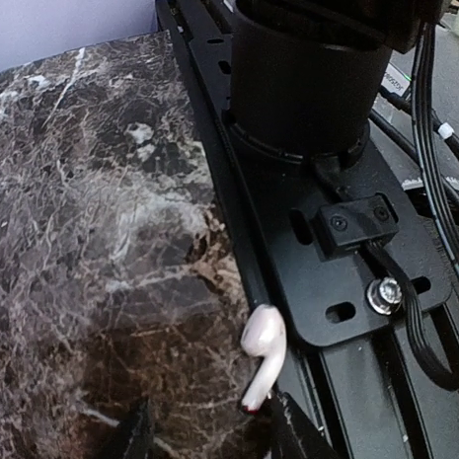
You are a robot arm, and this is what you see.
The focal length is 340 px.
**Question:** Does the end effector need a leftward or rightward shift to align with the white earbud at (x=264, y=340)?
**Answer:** For the white earbud at (x=264, y=340), it's right.

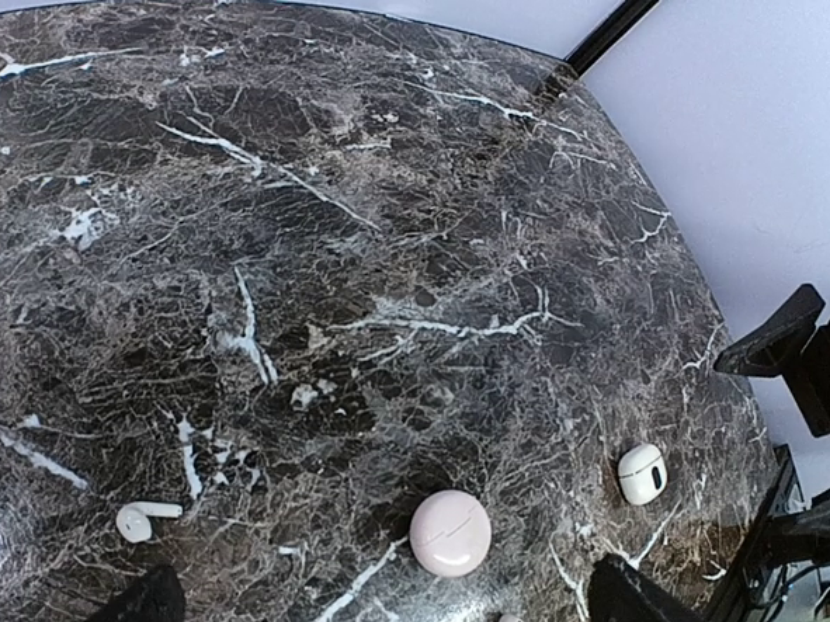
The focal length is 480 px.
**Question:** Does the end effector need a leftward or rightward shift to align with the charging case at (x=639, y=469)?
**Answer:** For the charging case at (x=639, y=469), it's right.

